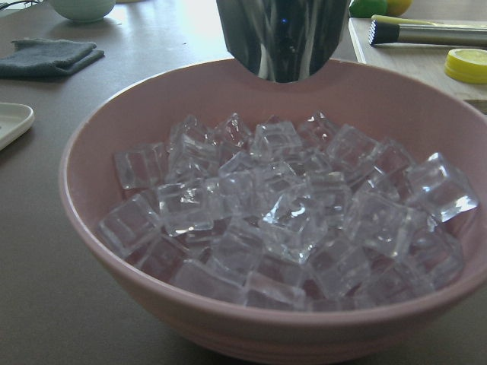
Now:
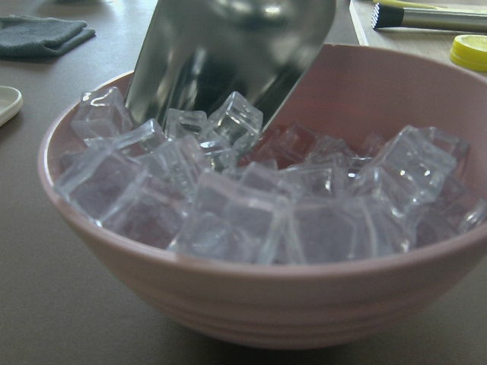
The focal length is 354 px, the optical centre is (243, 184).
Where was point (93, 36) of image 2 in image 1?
[103, 56]
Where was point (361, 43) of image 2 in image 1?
[358, 59]
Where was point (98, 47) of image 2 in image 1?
[106, 67]
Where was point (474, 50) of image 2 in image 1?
[467, 63]
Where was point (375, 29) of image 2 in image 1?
[372, 45]
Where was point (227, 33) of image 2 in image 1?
moved
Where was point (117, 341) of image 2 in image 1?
[117, 339]
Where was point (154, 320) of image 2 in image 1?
[152, 320]
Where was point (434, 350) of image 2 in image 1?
[420, 349]
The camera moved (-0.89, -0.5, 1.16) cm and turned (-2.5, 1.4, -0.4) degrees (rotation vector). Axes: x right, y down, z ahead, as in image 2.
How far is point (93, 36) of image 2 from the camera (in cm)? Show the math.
In image 1: (103, 56)
Lens distortion: small
With the camera's turn undone = (103, 56) rotated by (2.5, -1.4, 0.4) degrees = (91, 36)
Disparity in x = 91 - 93 = -2 px, too small to triangulate
Depth by eye ≈ 51.2 cm
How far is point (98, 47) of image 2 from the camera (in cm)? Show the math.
In image 1: (106, 67)
Lens distortion: small
With the camera's turn undone = (106, 67) rotated by (2.5, -1.4, 0.4) degrees = (95, 47)
Disparity in x = 95 - 98 = -3 px, too small to triangulate
Depth by eye ≈ 47.8 cm
